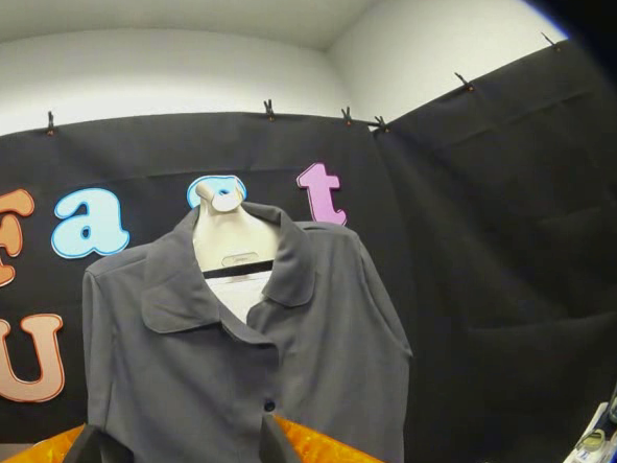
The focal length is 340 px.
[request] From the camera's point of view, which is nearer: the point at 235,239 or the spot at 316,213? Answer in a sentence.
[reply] Between the point at 235,239 and the spot at 316,213, the one that comes first in depth is the point at 235,239.
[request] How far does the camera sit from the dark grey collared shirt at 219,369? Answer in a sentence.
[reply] The distance between the camera and the dark grey collared shirt at 219,369 comes out to 14.2 inches.
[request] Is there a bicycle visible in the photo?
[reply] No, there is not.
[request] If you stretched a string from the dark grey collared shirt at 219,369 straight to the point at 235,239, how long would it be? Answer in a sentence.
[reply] In the real scene, the dark grey collared shirt at 219,369 and the point at 235,239 are separated by 7.8 inches, point to point.
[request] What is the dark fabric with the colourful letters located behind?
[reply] The dark fabric is behind the grey collared garment.
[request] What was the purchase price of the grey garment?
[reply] The photo does not show the price of the garment, so it cannot be determined.
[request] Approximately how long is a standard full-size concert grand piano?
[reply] A standard concert grand piano is approximately 2.7 metres long.
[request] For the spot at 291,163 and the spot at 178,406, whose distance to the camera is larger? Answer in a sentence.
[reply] In this photo, of the spot at 291,163 and the spot at 178,406, the more distant one is the spot at 291,163.
